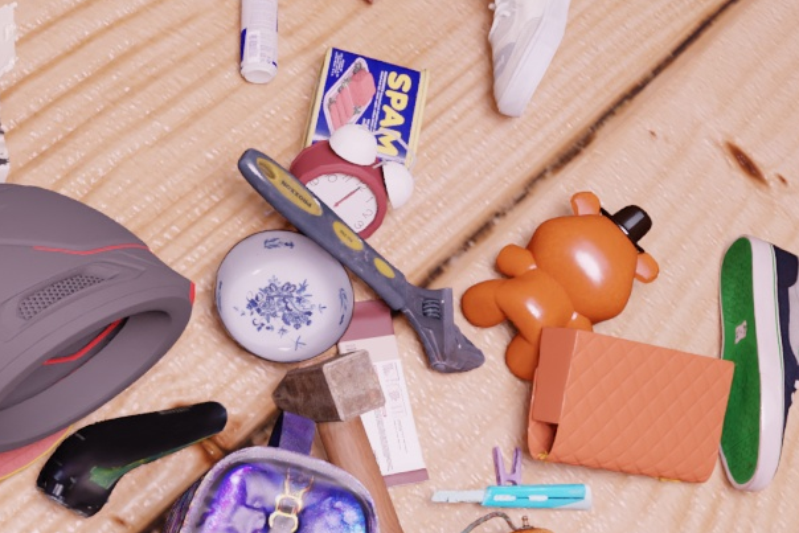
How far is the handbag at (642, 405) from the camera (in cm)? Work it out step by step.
Edge pixels: (531, 389), (723, 423)
Physical size across the view: about 16.2 cm
Apparent size = sqrt((723 - 531)^2 + (423 - 389)^2) = 195 px
Focal length: about 1210 px
Depth = focal length * physical size / apparent size = 1210 * 16.2 / 195 = 100.5 cm
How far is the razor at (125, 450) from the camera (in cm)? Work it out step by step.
Edge pixels: (60, 504), (217, 401)
Physical size across the view: about 14.2 cm
Apparent size = sqrt((217 - 60)^2 + (504 - 401)^2) = 188 px
Depth = focal length * physical size / apparent size = 1210 * 14.2 / 188 = 91.4 cm
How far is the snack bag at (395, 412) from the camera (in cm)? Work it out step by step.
Edge pixels: (357, 302), (399, 485)
Physical size across the view: about 15.5 cm
Apparent size = sqrt((399 - 357)^2 + (485 - 302)^2) = 188 px
Depth = focal length * physical size / apparent size = 1210 * 15.5 / 188 = 99.8 cm
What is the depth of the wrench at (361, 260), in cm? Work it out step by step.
Edge pixels: (250, 148), (471, 370)
Physical size across the view: about 25.5 cm
Apparent size = sqrt((471 - 250)^2 + (370 - 148)^2) = 313 px
Depth = focal length * physical size / apparent size = 1210 * 25.5 / 313 = 98.6 cm
